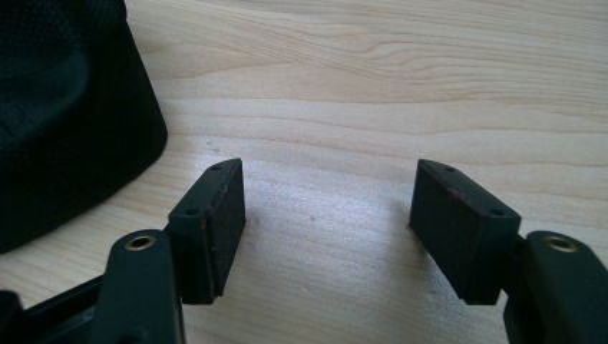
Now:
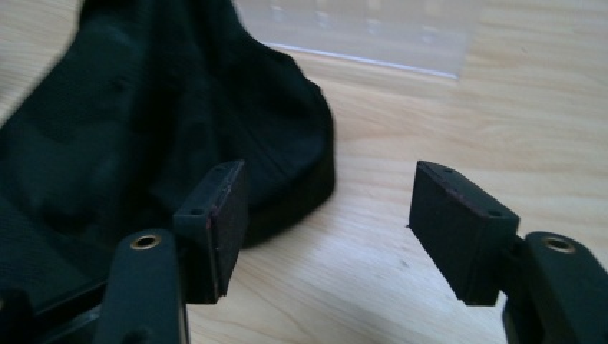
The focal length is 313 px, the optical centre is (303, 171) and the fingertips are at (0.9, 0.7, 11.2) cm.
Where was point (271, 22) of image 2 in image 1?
out of view
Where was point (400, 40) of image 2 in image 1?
out of view
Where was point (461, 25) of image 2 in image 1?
out of view
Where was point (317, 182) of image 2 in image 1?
[128, 139]
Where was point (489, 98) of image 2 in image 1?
[385, 11]
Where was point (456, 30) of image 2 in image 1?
out of view
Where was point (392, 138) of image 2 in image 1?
[254, 69]
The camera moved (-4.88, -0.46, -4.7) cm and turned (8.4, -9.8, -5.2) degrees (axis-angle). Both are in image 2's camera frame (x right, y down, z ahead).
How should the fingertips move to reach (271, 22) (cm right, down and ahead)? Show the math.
Same point in image 1: out of view, so can't triangulate
Depth by eye: about 25.3 cm
Right of the camera: about -2.6 cm
Down from the camera: about -12.2 cm
Offset = (right, down, depth) - fingertips = (-2.6, -12.2, 25.3) - (0.9, 0.7, 11.2) = (-3.5, -12.9, 14.1) cm
Would the fingertips close on that exact spot? no
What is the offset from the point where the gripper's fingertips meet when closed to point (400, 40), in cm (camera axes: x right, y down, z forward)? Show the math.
Same point in image 1: out of view, so can't triangulate
Depth by eye: about 21.9 cm
Right of the camera = (x - centre x) * depth / focal length = (400 - 303) * 21.9 / 313 = 6.8 cm
Down from the camera = (y - centre y) * depth / focal length = (40 - 171) * 21.9 / 313 = -9.2 cm
Offset = (right, down, depth) - fingertips = (6.8, -9.2, 21.9) - (0.9, 0.7, 11.2) = (5.9, -9.9, 10.7) cm
Would the fingertips close on that exact spot? no
